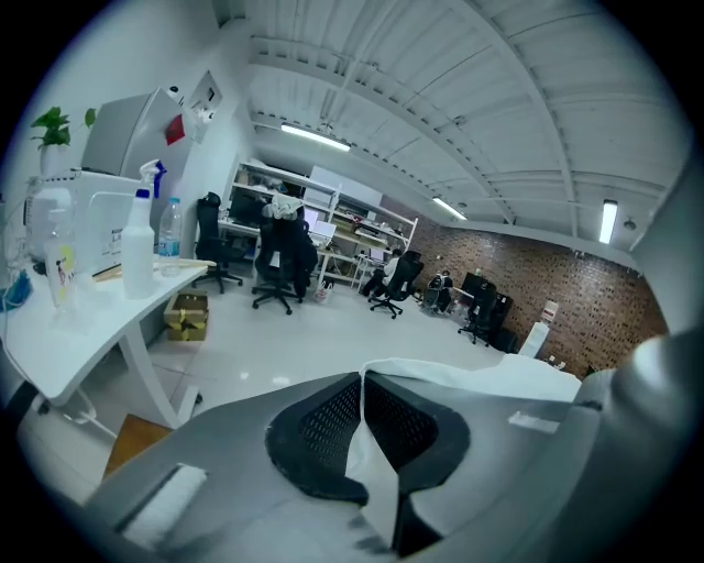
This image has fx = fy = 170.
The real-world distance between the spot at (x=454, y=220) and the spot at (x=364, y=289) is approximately 3.69 m.
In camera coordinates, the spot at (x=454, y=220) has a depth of 4.46 m.
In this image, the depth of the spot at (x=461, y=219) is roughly 4.26 m.
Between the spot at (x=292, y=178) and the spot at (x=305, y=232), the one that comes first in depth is the spot at (x=305, y=232).
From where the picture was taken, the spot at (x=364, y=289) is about 3.31 m away.
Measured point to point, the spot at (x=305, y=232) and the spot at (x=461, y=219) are 4.71 m apart.
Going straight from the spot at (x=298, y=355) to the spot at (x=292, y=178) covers 3.08 m.
